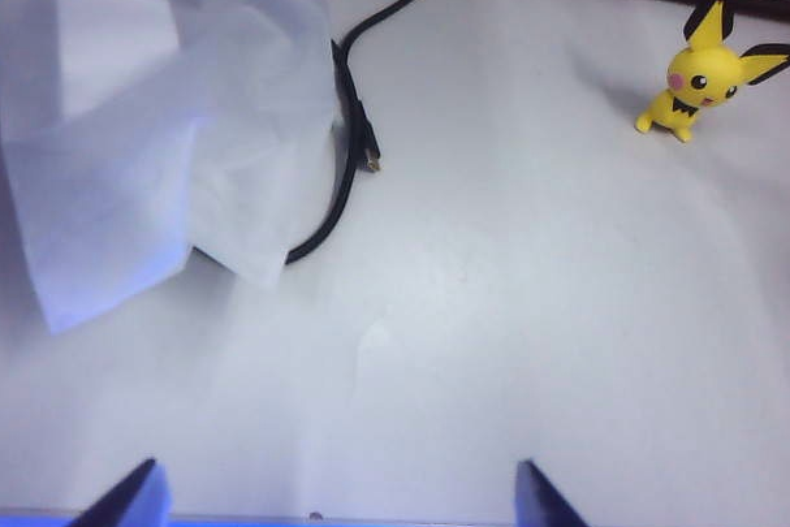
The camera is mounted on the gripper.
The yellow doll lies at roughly 27.3 centimetres from the camera.
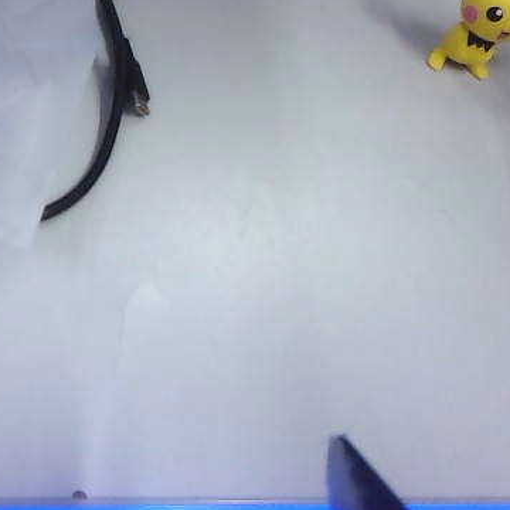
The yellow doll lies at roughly 27.5 centimetres from the camera.
